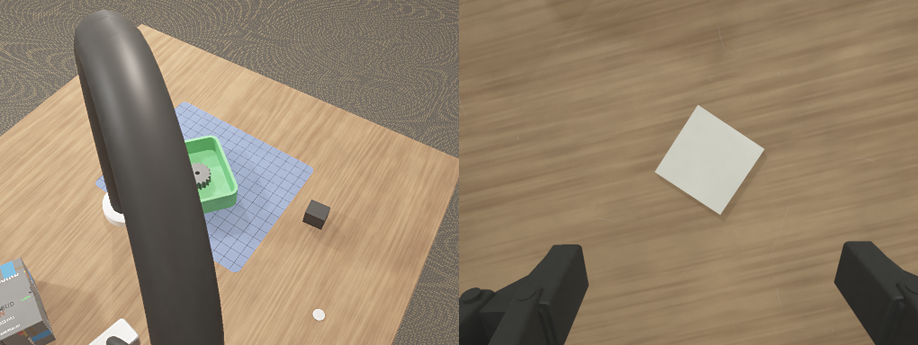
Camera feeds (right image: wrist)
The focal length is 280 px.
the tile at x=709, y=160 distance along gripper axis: 11 centimeters.
